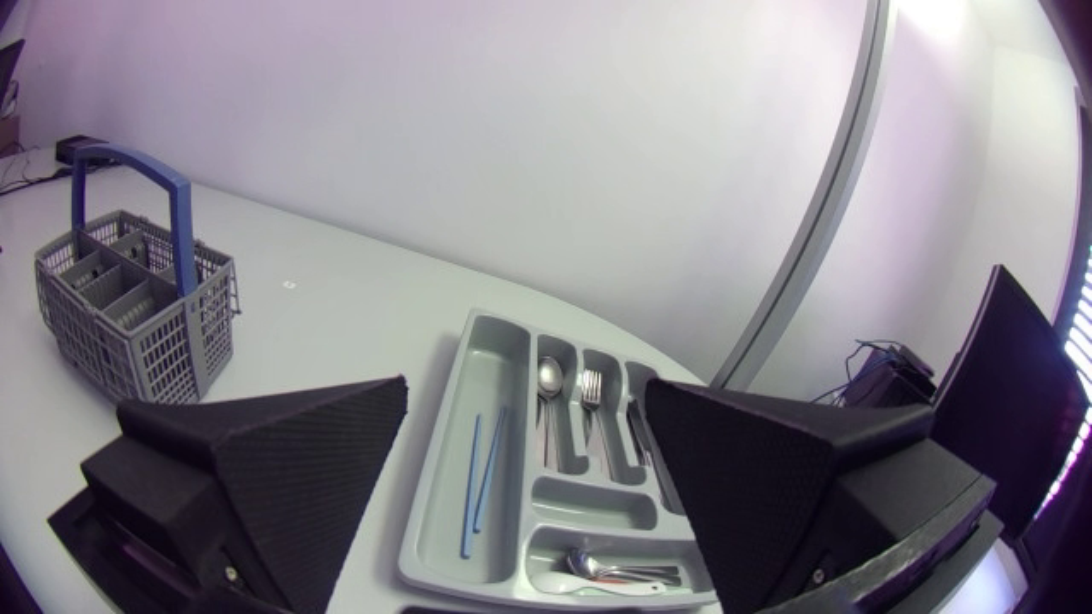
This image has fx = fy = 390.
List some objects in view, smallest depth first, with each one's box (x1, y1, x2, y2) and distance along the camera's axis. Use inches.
1. white plastic spoon: [531, 571, 665, 597]; 9.4 in
2. metal spoon: [565, 549, 681, 585]; 10.5 in
3. metal fork: [580, 368, 613, 479]; 19.5 in
4. metal spoon: [536, 356, 565, 469]; 19.6 in
5. gray cutlery tray: [399, 310, 717, 611]; 20.2 in

